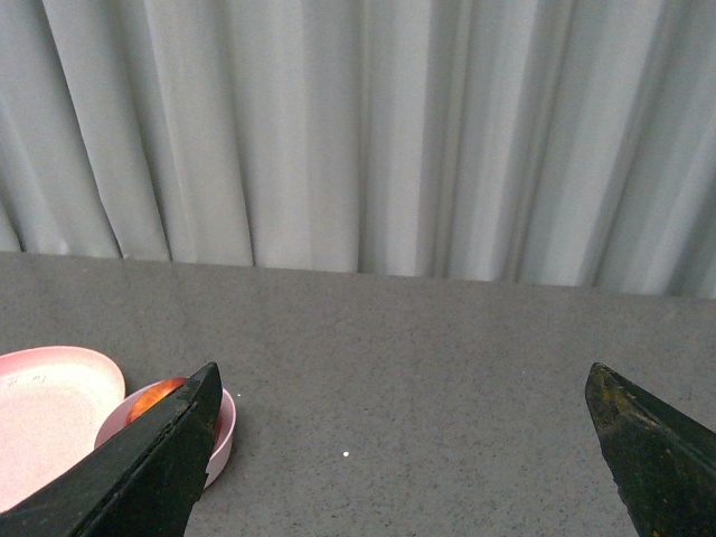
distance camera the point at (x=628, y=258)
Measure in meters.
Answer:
It's roughly 0.711 meters from the lens.
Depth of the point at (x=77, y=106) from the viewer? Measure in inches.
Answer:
24.0 inches.
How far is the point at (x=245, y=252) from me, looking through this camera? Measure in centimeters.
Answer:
I'd estimate 73.2 centimeters.
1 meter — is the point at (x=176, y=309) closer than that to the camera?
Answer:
yep
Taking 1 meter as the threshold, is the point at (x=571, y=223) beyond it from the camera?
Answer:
nope
